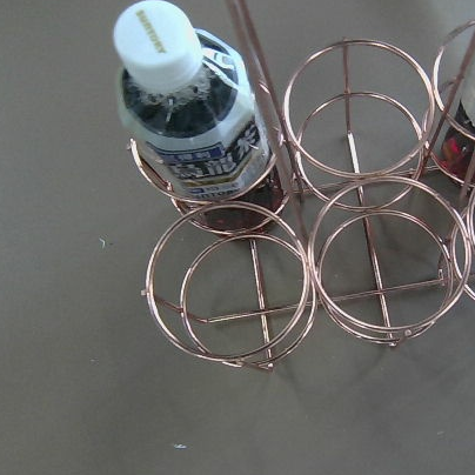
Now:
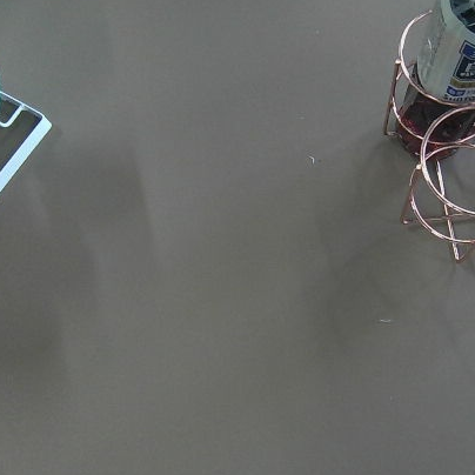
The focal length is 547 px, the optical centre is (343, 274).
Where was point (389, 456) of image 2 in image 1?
out of view
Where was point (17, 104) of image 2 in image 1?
out of view
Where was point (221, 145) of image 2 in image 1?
out of view
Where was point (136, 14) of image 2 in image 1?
out of view
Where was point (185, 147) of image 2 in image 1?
out of view
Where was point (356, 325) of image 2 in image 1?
[144, 453]
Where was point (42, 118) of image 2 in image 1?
out of view
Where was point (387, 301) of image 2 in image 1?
[183, 422]
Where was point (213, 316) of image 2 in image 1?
out of view
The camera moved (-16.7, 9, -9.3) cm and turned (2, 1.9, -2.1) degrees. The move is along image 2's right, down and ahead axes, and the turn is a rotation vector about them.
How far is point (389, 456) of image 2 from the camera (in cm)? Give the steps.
Match in image 1: out of view, so can't triangulate
Depth ≈ 43.7 cm
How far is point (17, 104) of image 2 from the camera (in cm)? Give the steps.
Match in image 1: out of view, so can't triangulate
Depth ≈ 50.2 cm
